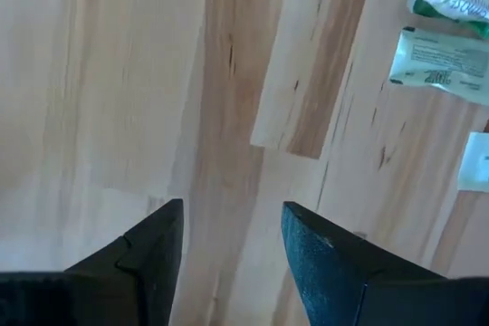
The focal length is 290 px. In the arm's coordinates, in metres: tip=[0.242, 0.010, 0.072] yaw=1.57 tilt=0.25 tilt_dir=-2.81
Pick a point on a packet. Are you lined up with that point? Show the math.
Packet: at (448, 62)
Going straight down, the gripper lands at: (237, 180)
Error right in the image ≈ 0.120 m
Error up in the image ≈ 0.070 m
Image right, in the arm's axes = (cos(yaw), sin(yaw)) = (cos(1.57), sin(1.57)) = (0.001, 1.000)
Image up, in the arm's axes = (-sin(yaw), cos(yaw)) = (-1.000, 0.001)
Move = error right · image right + error up · image up = 0.120 · (0.001, 1.000) + 0.070 · (-1.000, 0.001) = (-0.070, 0.120) m
New position = tip + move = (0.242, 0.010) + (-0.070, 0.120) = (0.172, 0.130) m
Distance to move = √((-0.070)² + 0.120²) = 0.139 m
Lined up (within 0.02 m)? 0.139 ≥ 0.02, so no
